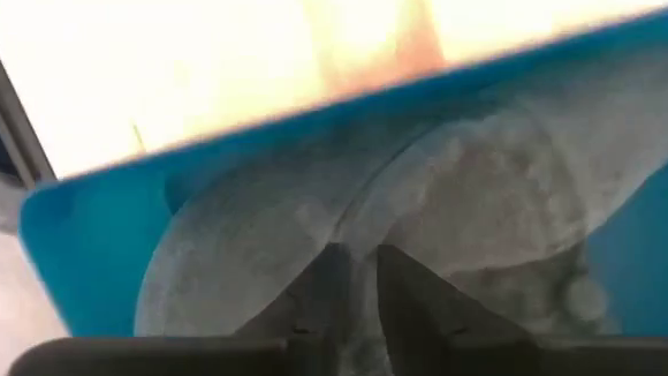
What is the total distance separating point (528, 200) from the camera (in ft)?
0.47

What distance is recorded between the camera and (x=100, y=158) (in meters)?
0.20

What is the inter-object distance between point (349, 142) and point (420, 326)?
10.2cm

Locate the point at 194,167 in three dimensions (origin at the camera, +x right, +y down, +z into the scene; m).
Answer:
(-0.069, -0.010, 0.182)

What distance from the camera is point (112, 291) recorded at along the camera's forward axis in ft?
0.58

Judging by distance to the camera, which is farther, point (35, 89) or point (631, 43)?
point (35, 89)

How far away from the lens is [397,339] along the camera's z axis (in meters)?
0.08

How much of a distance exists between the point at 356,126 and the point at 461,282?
0.08 meters

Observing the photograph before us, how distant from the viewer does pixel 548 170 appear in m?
0.14

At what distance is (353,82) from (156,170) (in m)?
0.11

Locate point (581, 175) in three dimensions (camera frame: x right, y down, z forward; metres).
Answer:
(0.094, -0.005, 0.143)

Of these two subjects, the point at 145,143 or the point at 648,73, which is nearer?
the point at 648,73

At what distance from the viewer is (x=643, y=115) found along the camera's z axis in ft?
0.45

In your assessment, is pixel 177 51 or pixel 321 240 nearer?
pixel 321 240

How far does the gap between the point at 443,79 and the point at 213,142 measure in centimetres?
10.7

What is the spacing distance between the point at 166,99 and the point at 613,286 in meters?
0.22

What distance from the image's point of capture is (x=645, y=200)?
15.2 centimetres

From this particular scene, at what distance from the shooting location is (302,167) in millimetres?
163

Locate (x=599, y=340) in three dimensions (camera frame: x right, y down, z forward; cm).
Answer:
(2.6, 1.5, 3.7)

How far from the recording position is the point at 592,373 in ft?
0.12

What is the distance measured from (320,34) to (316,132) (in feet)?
0.14
